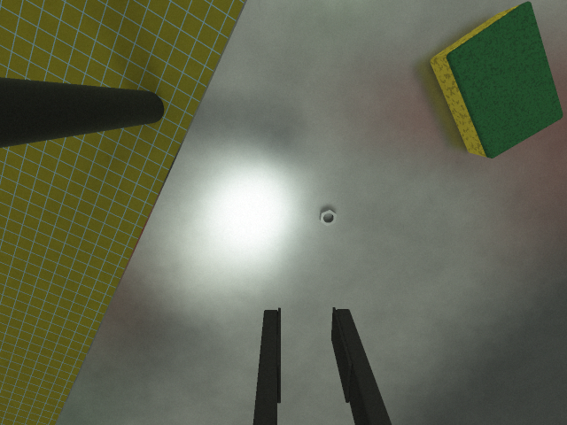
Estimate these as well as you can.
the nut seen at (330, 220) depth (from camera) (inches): 11.8
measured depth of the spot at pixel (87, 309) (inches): 43.1
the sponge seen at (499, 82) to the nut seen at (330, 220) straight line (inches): 7.2
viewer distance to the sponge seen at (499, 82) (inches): 9.0
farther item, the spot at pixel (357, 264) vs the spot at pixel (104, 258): spot at pixel (104, 258)
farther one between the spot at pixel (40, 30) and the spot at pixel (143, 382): spot at pixel (40, 30)
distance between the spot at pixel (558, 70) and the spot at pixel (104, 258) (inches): 47.5
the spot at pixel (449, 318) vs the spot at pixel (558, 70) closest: spot at pixel (558, 70)
